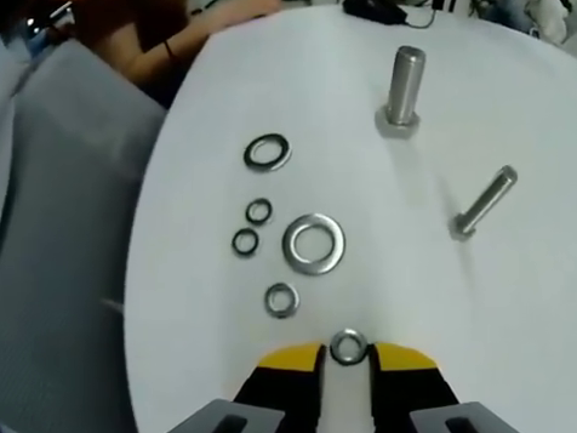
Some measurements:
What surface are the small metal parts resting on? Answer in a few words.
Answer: A white tabletop
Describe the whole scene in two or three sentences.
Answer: Two silver bolts stand on their heads on a white table, with several metal washers or rings and some black-coloured rings lying to their left. A gripper with yellow and black fingers reaches in from the bottom edge. A person's arm rests on the far edge of the table, and there is a grey surface off to the left.
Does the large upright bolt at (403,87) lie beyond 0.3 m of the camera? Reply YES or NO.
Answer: NO.
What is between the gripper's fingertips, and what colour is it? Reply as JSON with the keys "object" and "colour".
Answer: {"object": "small metal ring", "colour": "silver"}
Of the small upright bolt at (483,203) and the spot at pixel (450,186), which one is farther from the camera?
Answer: Between the spot at pixel (450,186) and the small upright bolt at (483,203), the greater distance from the camera belongs to the spot at pixel (450,186).
